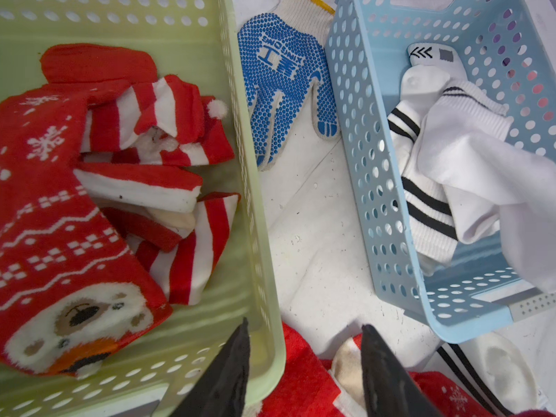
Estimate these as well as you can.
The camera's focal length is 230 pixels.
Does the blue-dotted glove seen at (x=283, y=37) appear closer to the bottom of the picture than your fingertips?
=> No
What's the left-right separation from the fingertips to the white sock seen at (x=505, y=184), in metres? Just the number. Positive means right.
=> 0.154
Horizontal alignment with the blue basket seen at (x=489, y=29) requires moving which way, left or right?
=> right
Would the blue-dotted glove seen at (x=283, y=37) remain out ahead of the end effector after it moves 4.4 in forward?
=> Yes
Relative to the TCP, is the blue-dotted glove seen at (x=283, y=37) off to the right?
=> No
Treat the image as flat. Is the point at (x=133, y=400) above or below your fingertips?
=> Below
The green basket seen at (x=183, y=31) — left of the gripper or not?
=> Yes
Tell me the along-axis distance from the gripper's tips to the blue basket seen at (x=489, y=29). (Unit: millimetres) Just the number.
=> 274
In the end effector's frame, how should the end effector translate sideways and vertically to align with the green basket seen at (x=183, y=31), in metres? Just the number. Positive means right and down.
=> (-0.121, -0.127)
